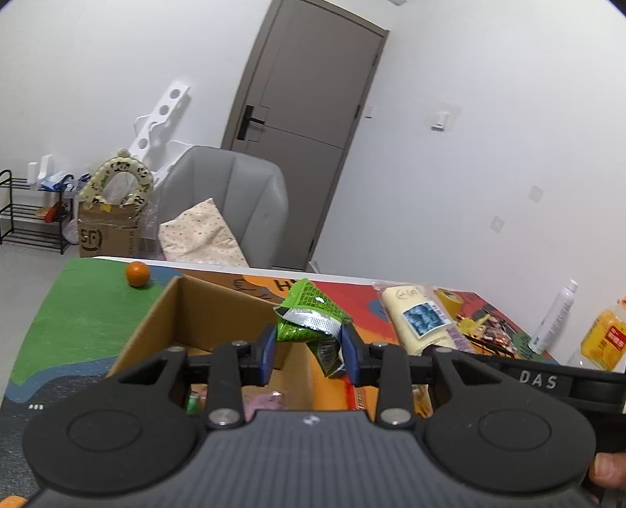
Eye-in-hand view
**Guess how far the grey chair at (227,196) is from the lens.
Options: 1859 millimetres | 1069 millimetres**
1069 millimetres

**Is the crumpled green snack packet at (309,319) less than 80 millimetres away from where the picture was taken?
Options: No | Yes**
No

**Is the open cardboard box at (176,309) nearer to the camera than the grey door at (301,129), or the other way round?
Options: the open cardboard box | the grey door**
the open cardboard box

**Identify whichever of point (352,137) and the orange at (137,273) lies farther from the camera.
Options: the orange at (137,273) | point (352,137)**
point (352,137)

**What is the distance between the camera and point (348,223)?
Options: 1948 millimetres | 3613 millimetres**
1948 millimetres

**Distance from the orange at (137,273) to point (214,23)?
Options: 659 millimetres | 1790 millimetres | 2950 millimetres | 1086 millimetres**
1790 millimetres

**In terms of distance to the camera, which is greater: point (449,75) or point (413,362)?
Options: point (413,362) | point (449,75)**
point (449,75)

